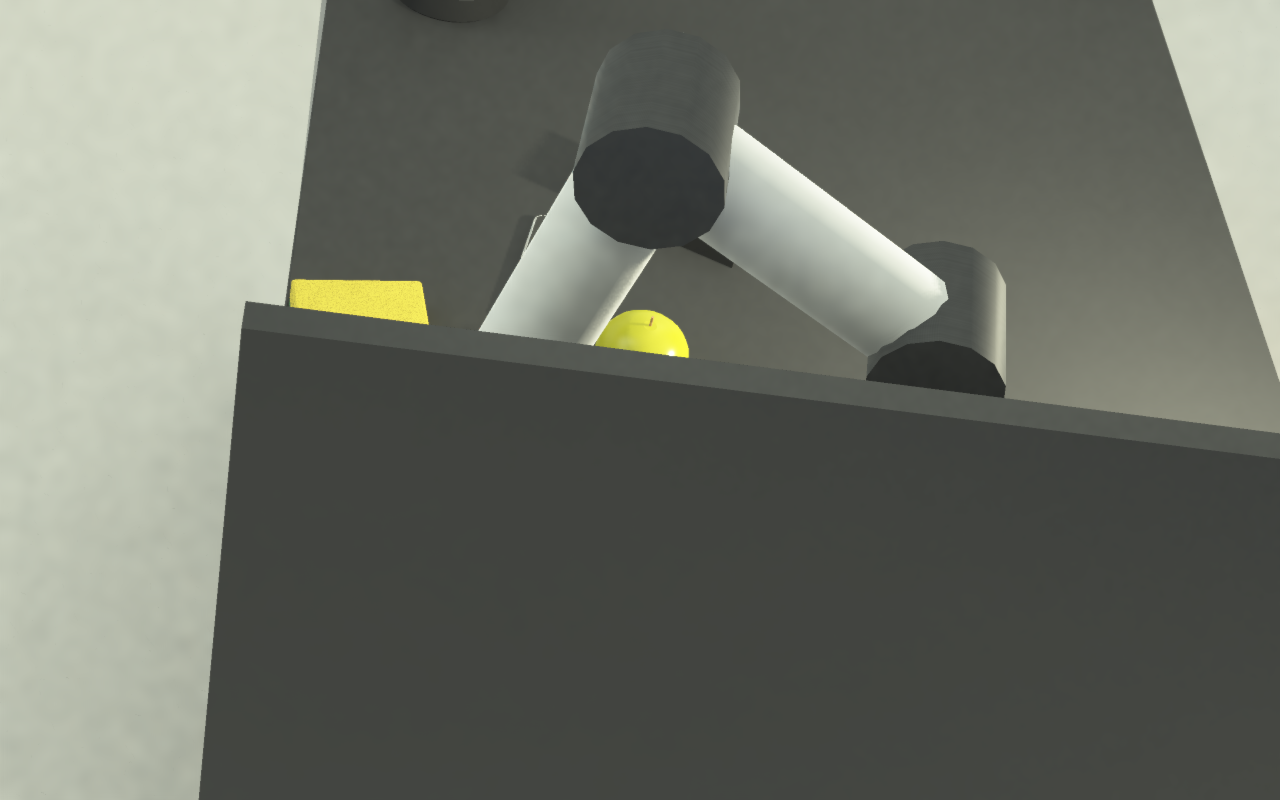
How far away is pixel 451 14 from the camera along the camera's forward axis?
82.89 inches

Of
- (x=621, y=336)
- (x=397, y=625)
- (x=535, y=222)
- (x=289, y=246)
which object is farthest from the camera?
(x=289, y=246)

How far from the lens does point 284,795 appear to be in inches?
53.19

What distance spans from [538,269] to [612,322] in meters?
0.51

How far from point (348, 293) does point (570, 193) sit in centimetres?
58.8

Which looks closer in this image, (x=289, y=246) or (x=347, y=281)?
(x=347, y=281)

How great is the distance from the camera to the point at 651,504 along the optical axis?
114.8cm

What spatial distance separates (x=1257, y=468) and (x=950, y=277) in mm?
249

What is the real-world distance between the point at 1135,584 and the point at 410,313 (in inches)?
30.25

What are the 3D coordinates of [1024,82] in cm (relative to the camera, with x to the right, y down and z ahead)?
(42.3, -34.9, 225.4)

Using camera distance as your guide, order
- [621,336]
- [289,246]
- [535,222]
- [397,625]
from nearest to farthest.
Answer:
[397,625] < [621,336] < [535,222] < [289,246]

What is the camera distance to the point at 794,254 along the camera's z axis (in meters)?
1.23

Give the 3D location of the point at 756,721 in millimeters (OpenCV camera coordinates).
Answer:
(74, 204, 1303)

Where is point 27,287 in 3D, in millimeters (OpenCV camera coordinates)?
(-841, -154, 2815)

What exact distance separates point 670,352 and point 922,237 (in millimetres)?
399

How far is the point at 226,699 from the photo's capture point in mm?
1272

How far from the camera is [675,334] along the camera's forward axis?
5.775 ft

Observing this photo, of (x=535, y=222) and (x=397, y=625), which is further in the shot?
(x=535, y=222)

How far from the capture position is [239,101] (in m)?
3.17

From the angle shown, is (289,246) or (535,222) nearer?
(535,222)

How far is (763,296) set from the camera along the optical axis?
1924 mm

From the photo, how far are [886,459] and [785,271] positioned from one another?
0.16m

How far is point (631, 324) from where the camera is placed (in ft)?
5.75
